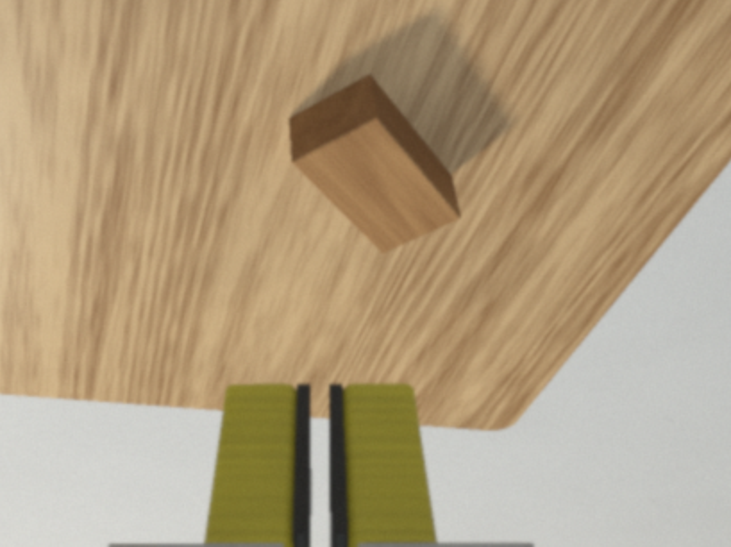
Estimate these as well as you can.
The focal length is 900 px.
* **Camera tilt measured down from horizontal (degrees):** 38
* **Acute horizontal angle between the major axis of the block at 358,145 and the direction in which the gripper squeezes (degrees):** 57
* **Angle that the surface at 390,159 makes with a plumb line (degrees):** 90
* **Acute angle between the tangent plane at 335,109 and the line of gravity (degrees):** 0
